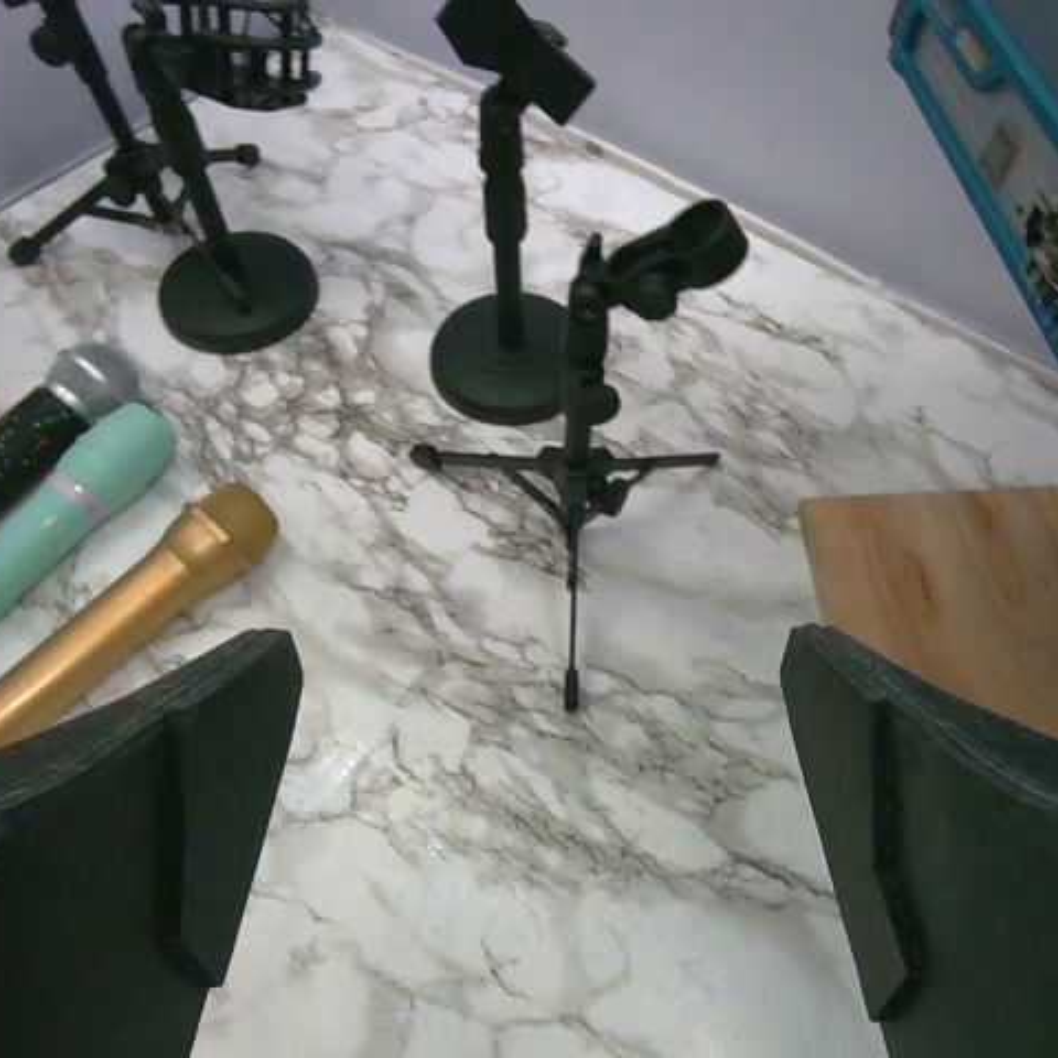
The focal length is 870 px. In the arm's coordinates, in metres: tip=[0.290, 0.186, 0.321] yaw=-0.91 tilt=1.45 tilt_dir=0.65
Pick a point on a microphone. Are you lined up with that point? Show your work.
Microphone: at (120, 457)
Spot straight below the gripper: (538, 934)
Offset right in the picture ≈ -0.244 m
Offset up in the picture ≈ 0.247 m
Picture right, in the arm's axes = (cos(yaw), sin(yaw)) = (cos(-0.91), sin(-0.91)) = (0.614, -0.790)
Picture up, in the arm's axes = (-sin(yaw), cos(yaw)) = (0.790, 0.614)
Move = offset right × picture right + offset up × picture up = -0.244 × (0.614, -0.790) + 0.247 × (0.790, 0.614) = (0.045, 0.344) m
Target = tip + move = (0.290, 0.186) + (0.045, 0.344) = (0.335, 0.530) m
Distance to move = √(0.045² + 0.344²) = 0.347 m
Lined up (within 0.02 m)? 0.347 ≥ 0.02, so no
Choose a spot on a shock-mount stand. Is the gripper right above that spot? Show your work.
Shock-mount stand: at (688, 254)
Spot straight below the gripper: (538, 934)
Offset right in the picture ≈ 0.054 m
Offset up in the picture ≈ 0.198 m
Picture right, in the arm's axes = (cos(yaw), sin(yaw)) = (cos(-0.91), sin(-0.91)) = (0.614, -0.790)
Picture up, in the arm's axes = (-sin(yaw), cos(yaw)) = (0.790, 0.614)
Move = offset right × picture right + offset up × picture up = 0.054 × (0.614, -0.790) + 0.198 × (0.790, 0.614) = (0.190, 0.079) m
Target = tip + move = (0.290, 0.186) + (0.190, 0.079) = (0.480, 0.265) m
Distance to move = √(0.190² + 0.079²) = 0.206 m
Lined up (within 0.02 m)? 0.206 ≥ 0.02, so no
